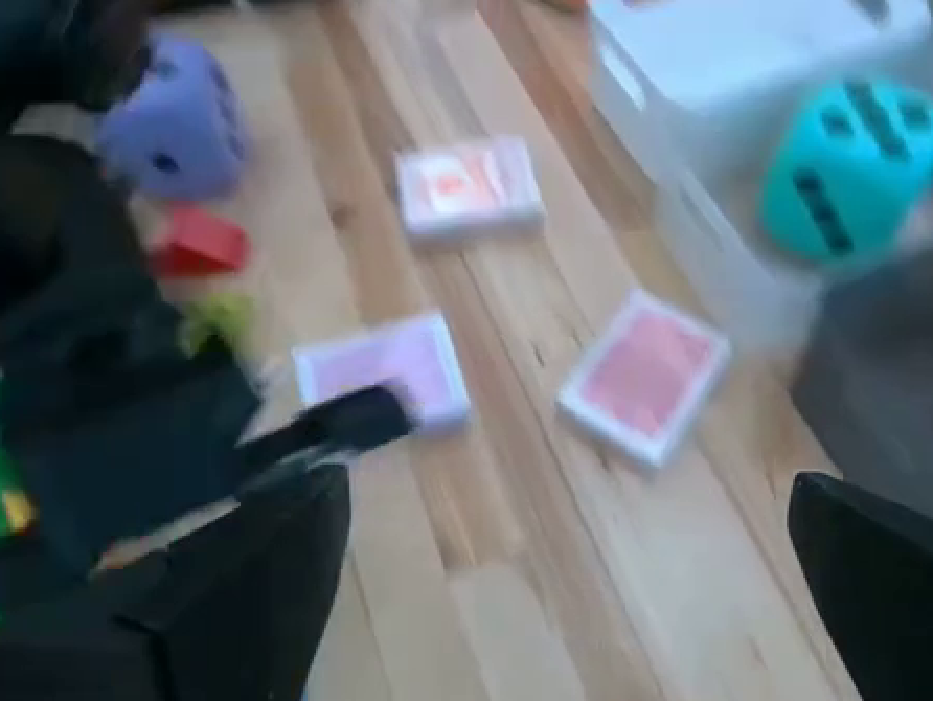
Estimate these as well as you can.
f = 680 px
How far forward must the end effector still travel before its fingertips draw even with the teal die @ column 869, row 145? approximately 0.297m
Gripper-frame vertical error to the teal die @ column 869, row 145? 0.045m up
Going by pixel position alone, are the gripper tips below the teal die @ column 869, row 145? yes
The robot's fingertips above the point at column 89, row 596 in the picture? yes
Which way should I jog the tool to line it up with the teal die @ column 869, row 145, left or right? right
